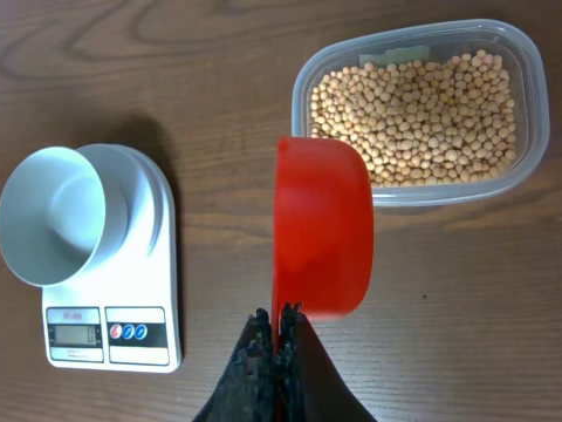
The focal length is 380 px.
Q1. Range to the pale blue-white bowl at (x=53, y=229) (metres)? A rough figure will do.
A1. About 0.36m from the camera.

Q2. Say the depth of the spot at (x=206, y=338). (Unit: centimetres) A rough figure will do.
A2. 35cm from the camera.

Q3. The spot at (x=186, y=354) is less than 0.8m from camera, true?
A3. yes

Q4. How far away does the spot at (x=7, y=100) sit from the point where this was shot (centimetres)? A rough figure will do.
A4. Somewhere near 45cm.

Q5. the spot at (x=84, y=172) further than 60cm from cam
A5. no

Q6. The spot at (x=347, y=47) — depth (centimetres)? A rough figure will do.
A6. Looks like 27cm.

